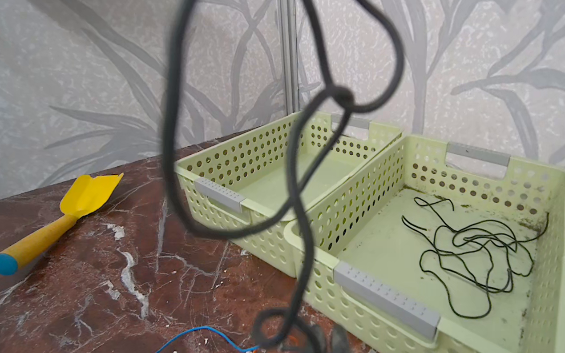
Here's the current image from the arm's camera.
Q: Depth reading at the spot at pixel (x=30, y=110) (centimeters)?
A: 58.6 centimeters
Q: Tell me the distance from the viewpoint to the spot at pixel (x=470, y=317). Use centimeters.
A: 26.2 centimeters
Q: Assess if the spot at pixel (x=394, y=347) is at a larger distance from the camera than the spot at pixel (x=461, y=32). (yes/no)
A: no
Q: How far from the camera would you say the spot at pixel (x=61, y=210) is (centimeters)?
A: 48.4 centimeters
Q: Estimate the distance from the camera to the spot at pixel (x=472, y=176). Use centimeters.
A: 39.4 centimeters
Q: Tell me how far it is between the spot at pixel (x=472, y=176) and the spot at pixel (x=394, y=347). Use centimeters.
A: 27.4 centimeters
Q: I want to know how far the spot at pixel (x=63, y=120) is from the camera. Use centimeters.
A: 61.5 centimeters
